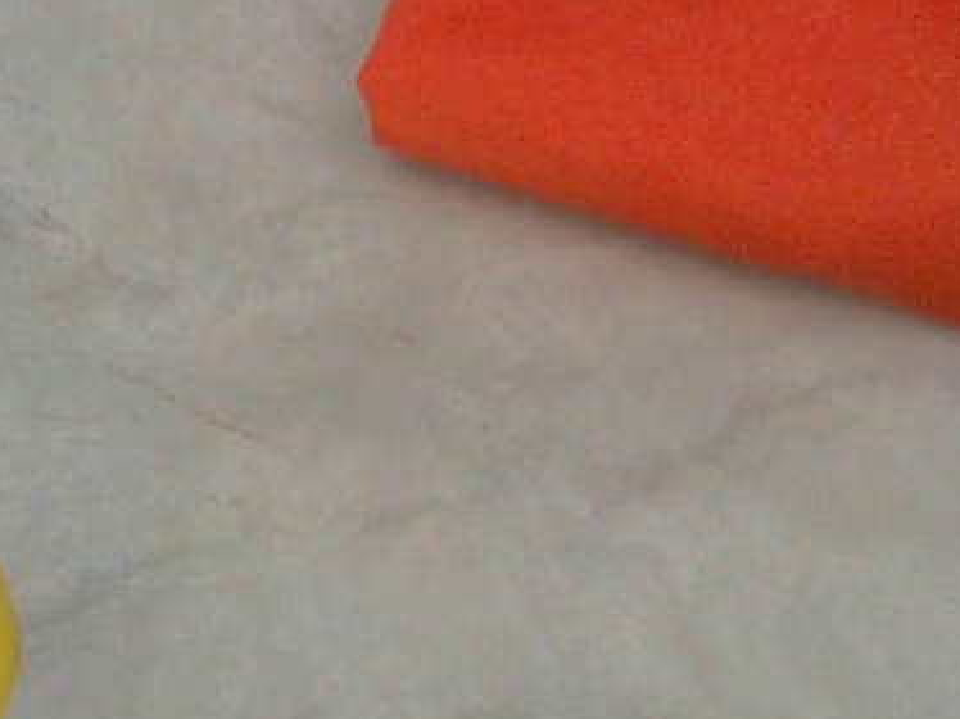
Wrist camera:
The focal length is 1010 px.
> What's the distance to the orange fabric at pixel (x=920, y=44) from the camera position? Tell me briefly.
Roughly 23.3 centimetres.
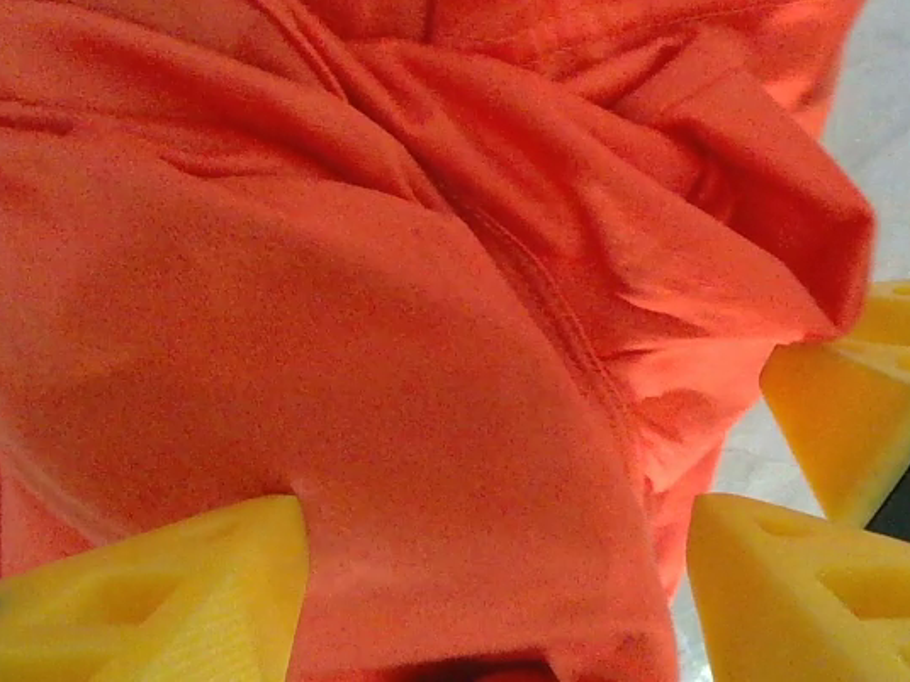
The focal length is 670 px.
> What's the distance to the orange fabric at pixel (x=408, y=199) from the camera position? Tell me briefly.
Roughly 10.1 centimetres.
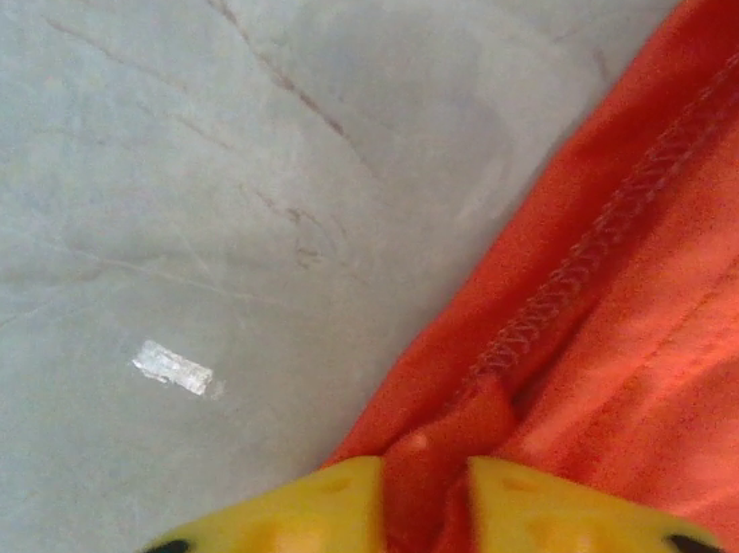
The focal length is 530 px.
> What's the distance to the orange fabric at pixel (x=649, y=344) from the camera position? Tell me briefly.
Roughly 8.6 centimetres.
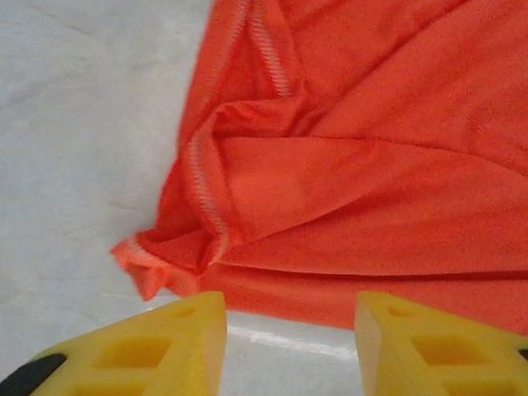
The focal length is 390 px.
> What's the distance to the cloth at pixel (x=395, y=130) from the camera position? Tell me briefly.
Roughly 22.6 centimetres.
